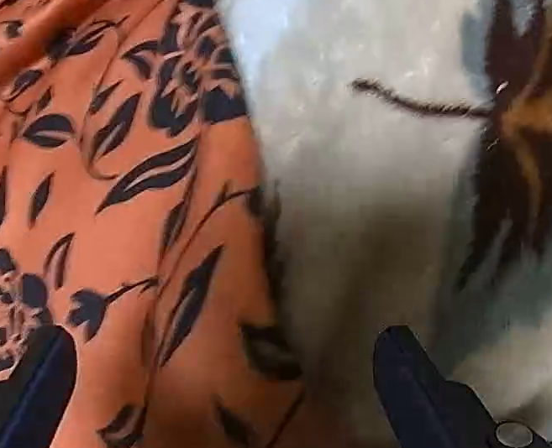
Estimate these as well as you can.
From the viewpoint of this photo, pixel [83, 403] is 16.3 cm away.
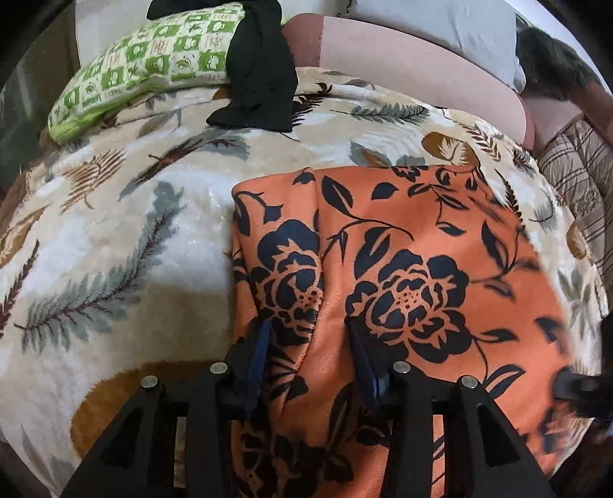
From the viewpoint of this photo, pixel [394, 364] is 7.6 cm away.
